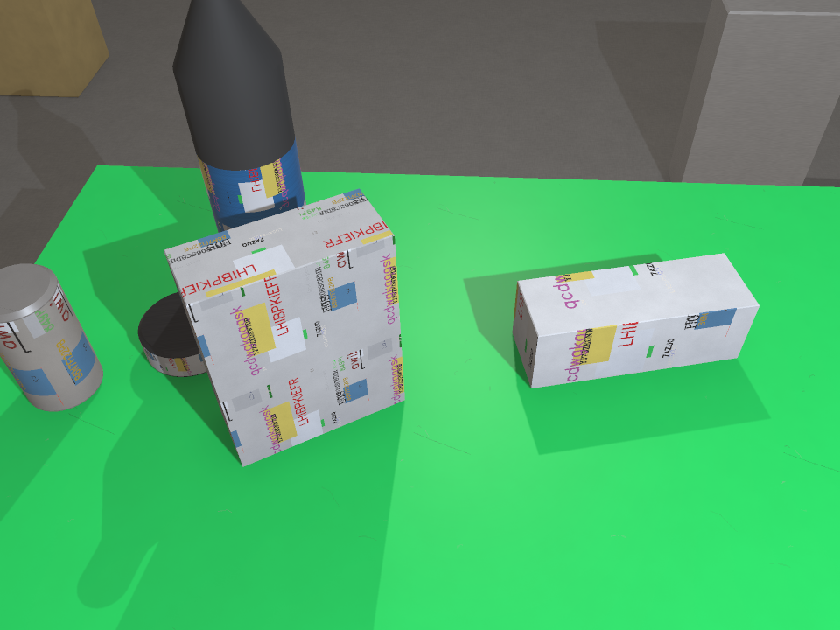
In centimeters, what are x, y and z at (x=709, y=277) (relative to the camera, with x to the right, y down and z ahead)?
(25.3, -3.3, 66.4)

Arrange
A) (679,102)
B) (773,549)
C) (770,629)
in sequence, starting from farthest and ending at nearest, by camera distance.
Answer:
(679,102)
(773,549)
(770,629)

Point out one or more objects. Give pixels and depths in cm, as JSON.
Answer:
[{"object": "can", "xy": [45, 339], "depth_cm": 60.6}]

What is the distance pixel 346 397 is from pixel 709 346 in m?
0.32

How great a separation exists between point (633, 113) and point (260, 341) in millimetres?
1815

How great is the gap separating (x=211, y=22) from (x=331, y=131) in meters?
1.53

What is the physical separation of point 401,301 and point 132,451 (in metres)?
0.28

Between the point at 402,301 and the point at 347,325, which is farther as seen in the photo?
the point at 402,301

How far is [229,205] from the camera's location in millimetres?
675

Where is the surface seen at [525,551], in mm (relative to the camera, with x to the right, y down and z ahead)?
(79, 177, 566)

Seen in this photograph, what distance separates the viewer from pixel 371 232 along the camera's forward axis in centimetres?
53.1

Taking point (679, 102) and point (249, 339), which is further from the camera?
point (679, 102)

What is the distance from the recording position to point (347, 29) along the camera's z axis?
98.28 inches

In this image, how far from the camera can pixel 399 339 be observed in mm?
607

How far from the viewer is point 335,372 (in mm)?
597

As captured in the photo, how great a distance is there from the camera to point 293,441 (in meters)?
0.63

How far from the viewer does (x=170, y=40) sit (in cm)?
247.1

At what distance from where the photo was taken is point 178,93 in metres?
2.24
